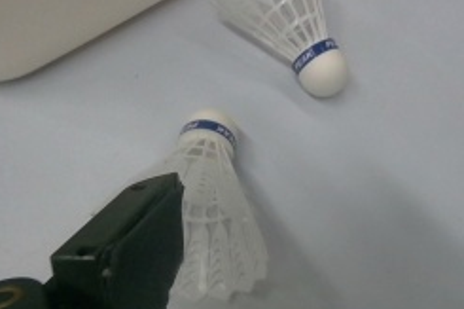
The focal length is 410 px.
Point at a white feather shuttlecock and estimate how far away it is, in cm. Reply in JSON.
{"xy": [222, 268], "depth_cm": 16.5}
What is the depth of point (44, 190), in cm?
18.6
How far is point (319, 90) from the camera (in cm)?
20.7
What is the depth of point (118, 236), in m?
0.062
